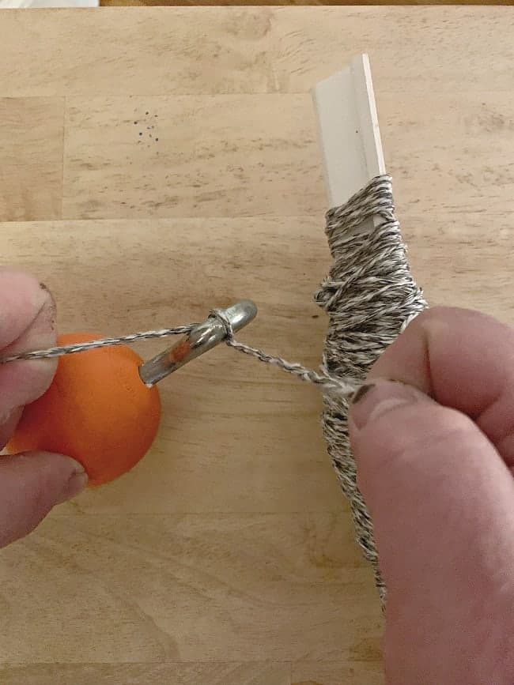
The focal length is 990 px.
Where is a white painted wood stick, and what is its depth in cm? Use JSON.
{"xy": [349, 130], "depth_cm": 27.9}
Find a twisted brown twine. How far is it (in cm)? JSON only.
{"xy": [363, 321], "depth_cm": 27.1}
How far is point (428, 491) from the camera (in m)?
0.20
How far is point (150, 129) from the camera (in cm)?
31.6
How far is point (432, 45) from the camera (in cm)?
31.8
